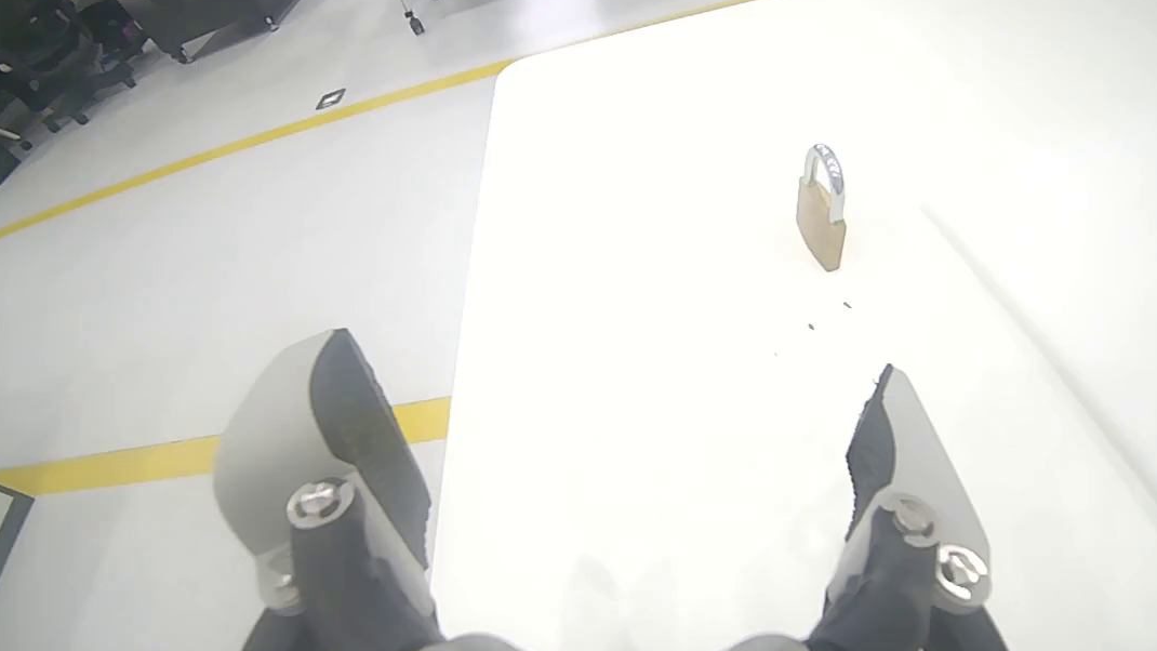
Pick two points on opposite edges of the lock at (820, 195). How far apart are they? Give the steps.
Actual span ≈ 6.7 cm
Opposite edges: (819, 143), (822, 267)
Span in pixels = √((822 − 819)² + (267 − 143)²) = 124 px
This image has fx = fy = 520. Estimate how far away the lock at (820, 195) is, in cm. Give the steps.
Depth = focal length × actual span / span in pixels = 520 × 6.7 / 124 = 28.1 cm
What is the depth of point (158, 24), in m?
2.72
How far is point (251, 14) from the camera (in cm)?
275.5
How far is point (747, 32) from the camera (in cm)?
42.5
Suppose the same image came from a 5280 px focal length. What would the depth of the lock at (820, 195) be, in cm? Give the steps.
Depth = focal length × actual span / span in pixels = 5280 × 6.7 / 124 = 285.3 cm
